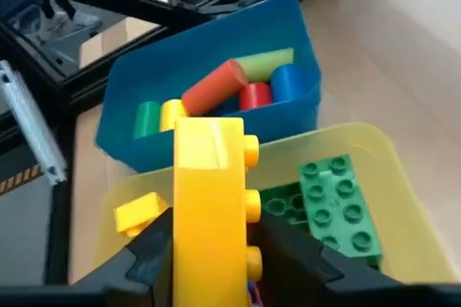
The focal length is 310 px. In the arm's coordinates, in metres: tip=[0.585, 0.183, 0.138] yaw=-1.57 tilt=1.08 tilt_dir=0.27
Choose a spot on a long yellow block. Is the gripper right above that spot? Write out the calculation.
Long yellow block: at (207, 180)
Spot straight below the gripper: (214, 222)
Gap right in the image ~ 0.009 m, after correcting for the viewing angle (in raw pixels, the point is left of the landing spot)
Gap up in the image ~ -0.003 m
Image right, in the arm's axes = (cos(yaw), sin(yaw)) = (cos(-1.57), sin(-1.57)) = (0.001, -1.000)
Image up, in the arm's axes = (-sin(yaw), cos(yaw)) = (1.000, 0.001)
Move = gap right * image right + gap up * image up = 0.009 * (0.001, -1.000) + (-0.003) * (1.000, 0.001) = (-0.003, -0.009) m
Goal = tip + move = (0.585, 0.183) + (-0.003, -0.009) = (0.582, 0.174) m
Distance to move = sqrt((-0.003)**2 + (-0.009)**2) = 0.009 m
Lined up (within 0.02 m)? 0.009 < 0.02, so yes
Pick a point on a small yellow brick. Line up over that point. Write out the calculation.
Small yellow brick: at (137, 210)
Spot straight below the gripper: (214, 222)
Gap right in the image ~ -0.076 m
Gap up in the image ~ 0.054 m
Image right, in the arm's axes = (cos(yaw), sin(yaw)) = (cos(-1.57), sin(-1.57)) = (0.001, -1.000)
Image up, in the arm's axes = (-sin(yaw), cos(yaw)) = (1.000, 0.001)
Move = gap right * image right + gap up * image up = -0.076 * (0.001, -1.000) + 0.054 * (1.000, 0.001) = (0.054, 0.076) m
Goal = tip + move = (0.585, 0.183) + (0.054, 0.076) = (0.639, 0.259) m
Distance to move = sqrt(0.054**2 + 0.076**2) = 0.093 m
Lined up before moving (within 0.02 m)? 0.093 >= 0.02, so no
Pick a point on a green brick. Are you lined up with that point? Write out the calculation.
Green brick: at (337, 205)
Spot straight below the gripper: (214, 222)
Gap right in the image ~ 0.044 m
Gap up in the image ~ 0.041 m
Image right, in the arm's axes = (cos(yaw), sin(yaw)) = (cos(-1.57), sin(-1.57)) = (0.001, -1.000)
Image up, in the arm's axes = (-sin(yaw), cos(yaw)) = (1.000, 0.001)
Move = gap right * image right + gap up * image up = 0.044 * (0.001, -1.000) + 0.041 * (1.000, 0.001) = (0.041, -0.044) m
Goal = tip + move = (0.585, 0.183) + (0.041, -0.044) = (0.626, 0.139) m
Distance to move = sqrt(0.041**2 + (-0.044)**2) = 0.060 m
Lined up (within 0.02 m)? 0.060 >= 0.02, so no
